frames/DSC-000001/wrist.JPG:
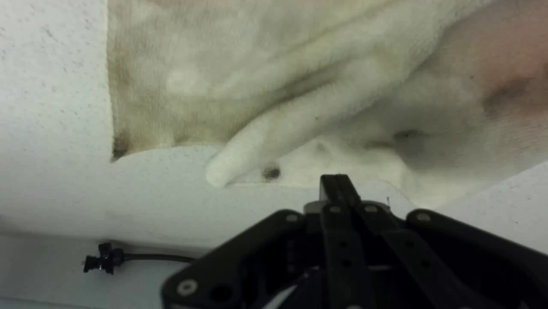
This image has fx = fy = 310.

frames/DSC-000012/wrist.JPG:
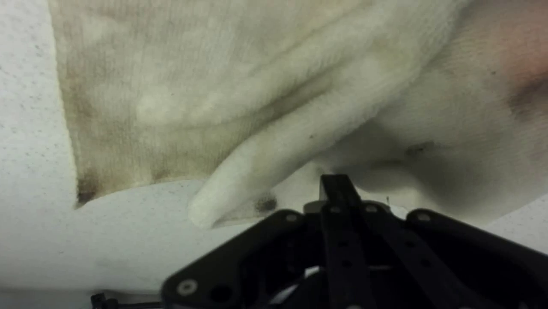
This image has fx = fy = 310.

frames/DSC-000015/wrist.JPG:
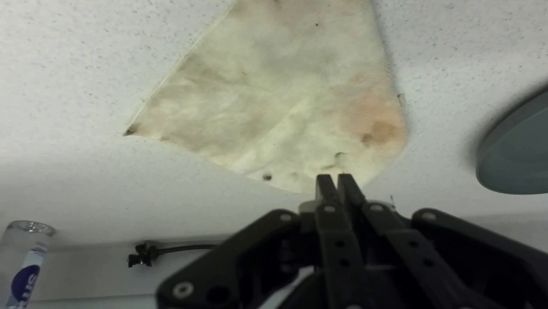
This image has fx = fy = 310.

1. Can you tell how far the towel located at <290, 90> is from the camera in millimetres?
315 mm
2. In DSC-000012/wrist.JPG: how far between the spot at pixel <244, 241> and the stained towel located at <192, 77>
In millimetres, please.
78 mm
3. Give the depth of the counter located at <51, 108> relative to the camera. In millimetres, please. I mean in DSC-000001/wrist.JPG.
222 mm
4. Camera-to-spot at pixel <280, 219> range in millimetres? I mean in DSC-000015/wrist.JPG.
118 mm
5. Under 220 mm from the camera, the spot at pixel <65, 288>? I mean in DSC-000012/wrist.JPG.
no
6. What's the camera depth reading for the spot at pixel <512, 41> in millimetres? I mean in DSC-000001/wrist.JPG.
138 mm
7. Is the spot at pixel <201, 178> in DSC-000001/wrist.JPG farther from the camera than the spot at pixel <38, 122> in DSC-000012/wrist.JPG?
yes
